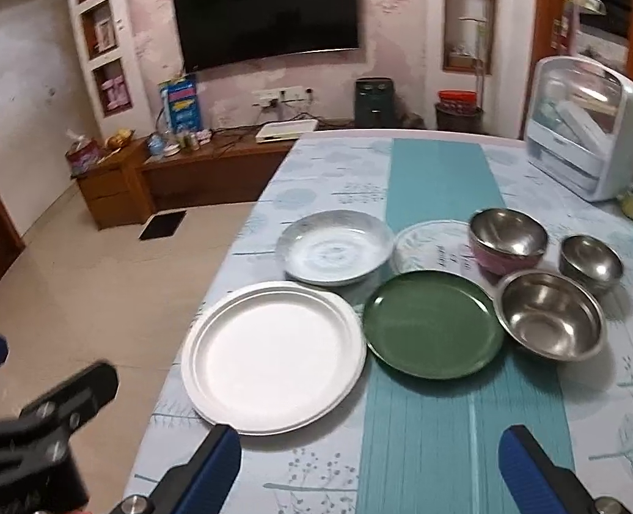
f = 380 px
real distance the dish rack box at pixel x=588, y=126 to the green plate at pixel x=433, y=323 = 57.5 cm
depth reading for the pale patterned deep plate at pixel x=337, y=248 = 58.9 cm
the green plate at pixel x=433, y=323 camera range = 44.2 cm
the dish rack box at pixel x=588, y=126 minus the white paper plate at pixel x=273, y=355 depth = 15.3 cm
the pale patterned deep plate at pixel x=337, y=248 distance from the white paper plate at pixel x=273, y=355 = 21.4 cm
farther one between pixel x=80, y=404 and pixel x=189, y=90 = Pixel x=189, y=90
